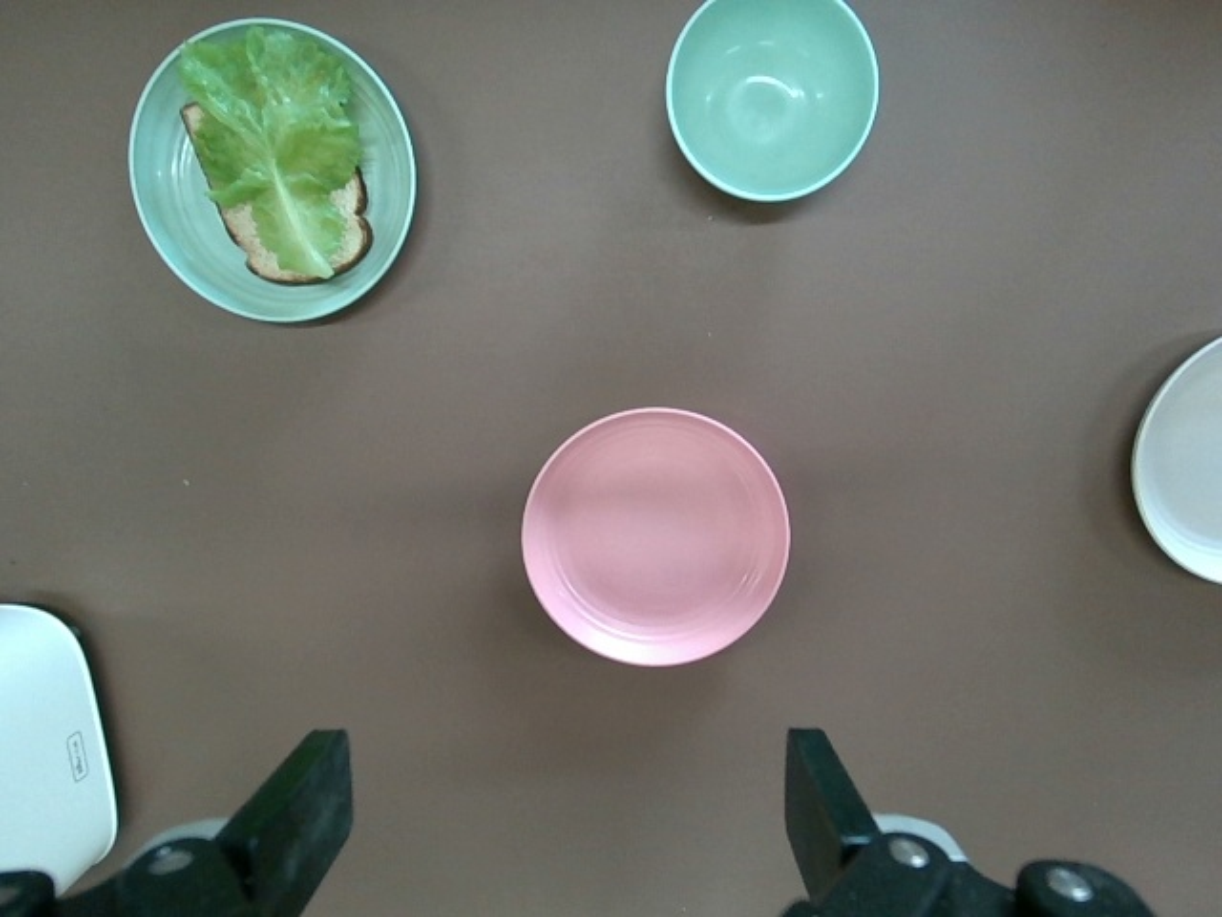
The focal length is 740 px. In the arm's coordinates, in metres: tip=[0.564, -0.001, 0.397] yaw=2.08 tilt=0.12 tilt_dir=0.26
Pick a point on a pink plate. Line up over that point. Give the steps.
Pink plate: at (655, 526)
Where the gripper would land: (618, 442)
Error right in the image ≈ 0.027 m
Error up in the image ≈ -0.066 m
Image right, in the arm's axes = (cos(yaw), sin(yaw)) = (cos(2.08), sin(2.08)) = (-0.487, 0.873)
Image up, in the arm's axes = (-sin(yaw), cos(yaw)) = (-0.873, -0.487)
Move = error right · image right + error up · image up = 0.027 · (-0.487, 0.873) + (-0.066) · (-0.873, -0.487) = (0.044, 0.056) m
Target = tip + move = (0.564, -0.001) + (0.044, 0.056) = (0.608, 0.055) m
Distance to move = √(0.044² + 0.056²) = 0.071 m
Lined up before the move (within 0.02 m)? 0.071 ≥ 0.02, so no
